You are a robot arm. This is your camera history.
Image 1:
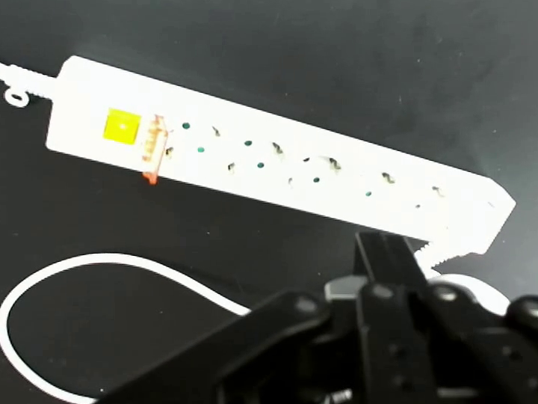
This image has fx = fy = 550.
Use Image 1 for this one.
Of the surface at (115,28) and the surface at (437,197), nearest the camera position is the surface at (115,28).
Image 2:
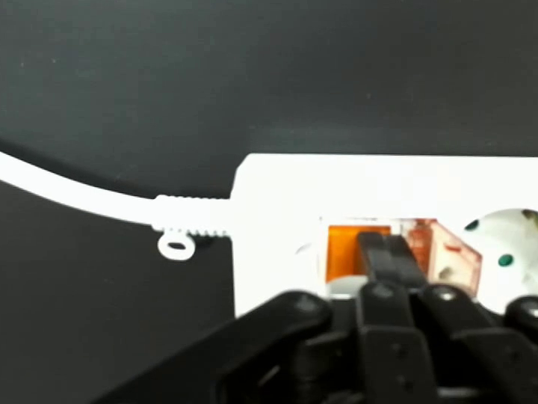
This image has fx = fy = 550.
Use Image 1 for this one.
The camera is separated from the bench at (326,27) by 0.357 m.
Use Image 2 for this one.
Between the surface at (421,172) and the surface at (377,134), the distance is 0.025 m.
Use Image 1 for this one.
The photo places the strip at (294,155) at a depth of 0.369 m.
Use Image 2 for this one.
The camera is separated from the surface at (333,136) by 0.196 m.
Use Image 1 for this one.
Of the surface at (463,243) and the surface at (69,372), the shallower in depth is the surface at (463,243).
